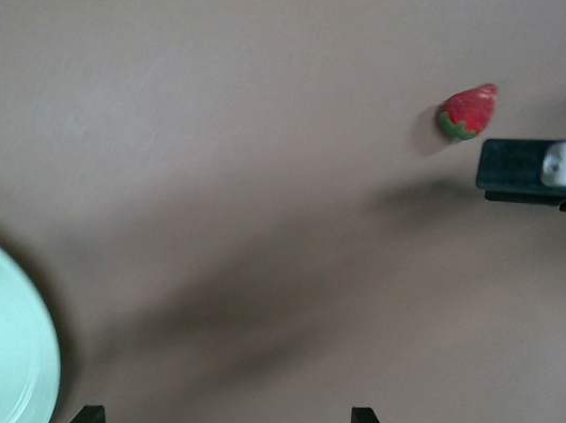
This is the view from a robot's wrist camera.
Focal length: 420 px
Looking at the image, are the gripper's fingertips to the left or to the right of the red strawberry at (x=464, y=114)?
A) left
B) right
A)

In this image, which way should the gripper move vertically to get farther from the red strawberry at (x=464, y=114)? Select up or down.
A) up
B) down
B)

